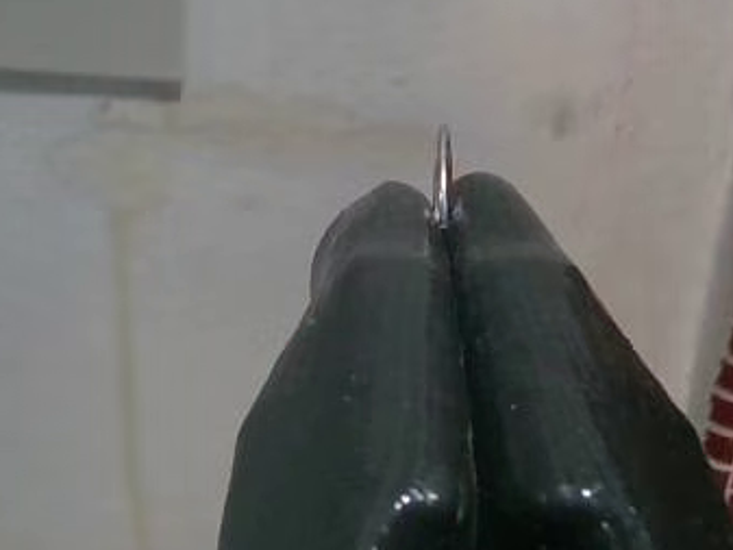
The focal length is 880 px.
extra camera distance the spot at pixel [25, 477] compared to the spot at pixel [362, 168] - 2.8 inches
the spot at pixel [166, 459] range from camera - 19.4 inches
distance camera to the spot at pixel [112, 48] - 15.6 inches
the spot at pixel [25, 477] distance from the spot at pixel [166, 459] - 3.2 inches
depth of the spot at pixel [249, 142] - 16.4 inches
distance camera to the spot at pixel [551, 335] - 2.7 inches
